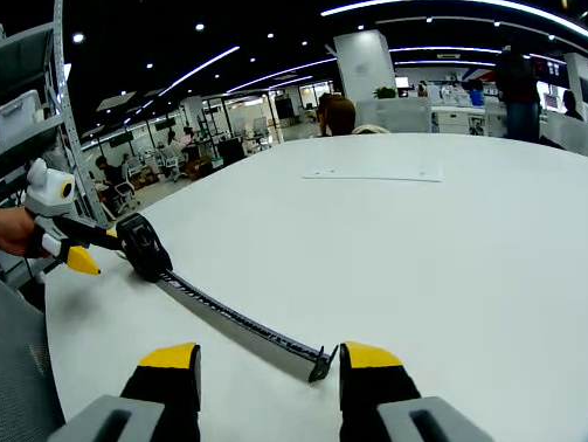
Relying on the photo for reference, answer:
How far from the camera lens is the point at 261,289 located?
0.240m

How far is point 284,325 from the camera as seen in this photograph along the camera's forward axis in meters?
0.192

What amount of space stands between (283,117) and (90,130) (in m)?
4.766

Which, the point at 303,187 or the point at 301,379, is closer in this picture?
the point at 301,379

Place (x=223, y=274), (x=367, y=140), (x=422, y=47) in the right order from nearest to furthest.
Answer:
(x=223, y=274)
(x=367, y=140)
(x=422, y=47)

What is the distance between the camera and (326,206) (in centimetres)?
39.3

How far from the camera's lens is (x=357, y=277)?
22.8 cm

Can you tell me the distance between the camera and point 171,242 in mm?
390

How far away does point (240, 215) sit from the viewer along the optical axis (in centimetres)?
43.2

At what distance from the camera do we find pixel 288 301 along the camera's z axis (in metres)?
0.218

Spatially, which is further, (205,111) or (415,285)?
(205,111)

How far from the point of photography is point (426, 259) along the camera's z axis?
227 millimetres

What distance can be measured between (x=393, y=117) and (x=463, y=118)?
2.082 m

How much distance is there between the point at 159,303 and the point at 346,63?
5776 mm

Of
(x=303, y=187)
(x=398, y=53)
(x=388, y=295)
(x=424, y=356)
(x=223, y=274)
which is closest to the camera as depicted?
(x=424, y=356)

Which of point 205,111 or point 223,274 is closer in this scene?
point 223,274

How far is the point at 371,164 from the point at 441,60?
690.2cm

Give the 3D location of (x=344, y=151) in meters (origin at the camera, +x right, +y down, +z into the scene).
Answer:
(0.161, -0.219, 0.752)

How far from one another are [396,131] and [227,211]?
992 mm

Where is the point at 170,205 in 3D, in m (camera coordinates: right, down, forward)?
(-0.335, -0.046, 0.613)

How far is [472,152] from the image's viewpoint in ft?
1.772

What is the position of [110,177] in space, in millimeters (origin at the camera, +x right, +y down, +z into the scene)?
(-3499, -895, 3763)

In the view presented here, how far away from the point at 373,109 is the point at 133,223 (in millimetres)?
1241
